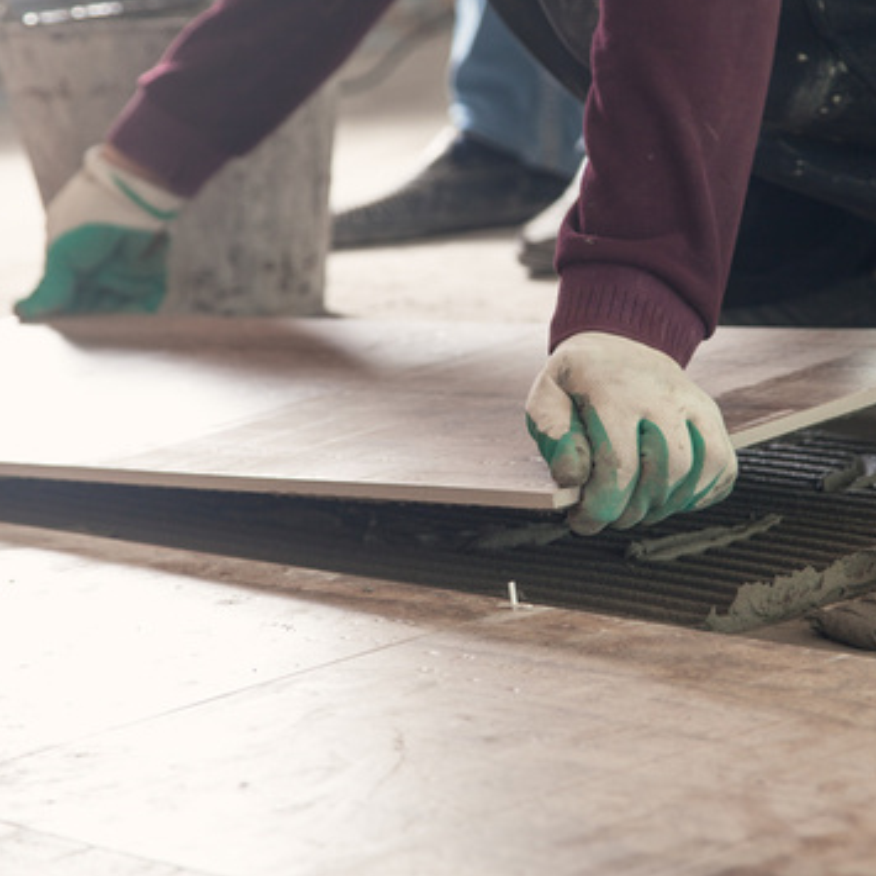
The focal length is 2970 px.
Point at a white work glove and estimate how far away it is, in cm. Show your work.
Location: (628, 433)
Endpoints: (544, 366), (716, 502)
Span in the image = sqrt((716 - 544)^2 + (502 - 366)^2) = 219 px
Real span: about 12.9 cm
Distance = focal length * real span / span in the image = 2970 * 12.9 / 219 = 174.9 cm
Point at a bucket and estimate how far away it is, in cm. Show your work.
Location: (230, 210)
Endpoints: (1, 16), (324, 285)
Span in the image = sqrt((324 - 1)^2 + (285 - 16)^2) = 420 px
Real span: about 36.4 cm
Distance = focal length * real span / span in the image = 2970 * 36.4 / 420 = 257.4 cm
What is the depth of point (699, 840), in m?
1.48
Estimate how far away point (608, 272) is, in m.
1.78
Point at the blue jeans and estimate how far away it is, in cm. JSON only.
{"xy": [507, 85], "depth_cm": 306.3}
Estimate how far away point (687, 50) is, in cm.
177.1
